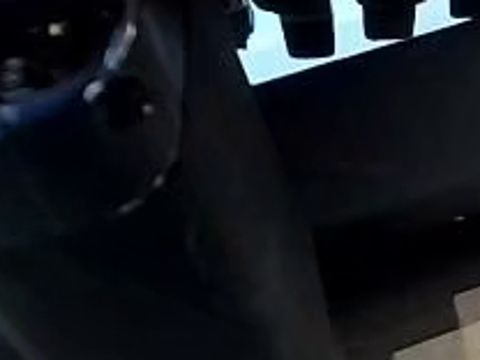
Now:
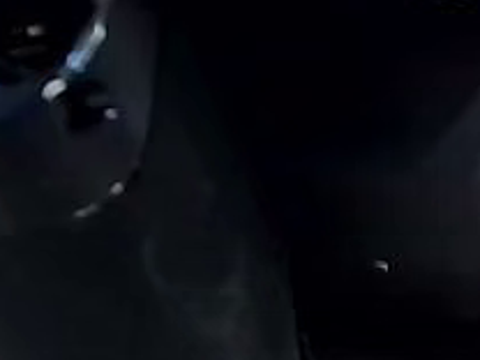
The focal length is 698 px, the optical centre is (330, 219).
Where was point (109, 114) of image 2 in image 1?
on the gripper
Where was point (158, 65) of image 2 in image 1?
on the gripper
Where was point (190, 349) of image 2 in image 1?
on the gripper
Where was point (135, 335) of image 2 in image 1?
on the gripper
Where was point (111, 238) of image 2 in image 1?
on the gripper
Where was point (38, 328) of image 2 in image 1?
on the gripper
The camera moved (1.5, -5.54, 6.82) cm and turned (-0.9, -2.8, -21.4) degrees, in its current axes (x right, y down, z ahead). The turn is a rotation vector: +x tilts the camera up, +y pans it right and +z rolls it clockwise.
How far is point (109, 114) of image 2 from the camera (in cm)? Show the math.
Same point in image 1: it moves with the camera, so can't triangulate
Depth ≈ 5.7 cm
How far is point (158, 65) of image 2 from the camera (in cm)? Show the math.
Same point in image 1: it moves with the camera, so can't triangulate
Depth ≈ 6.0 cm
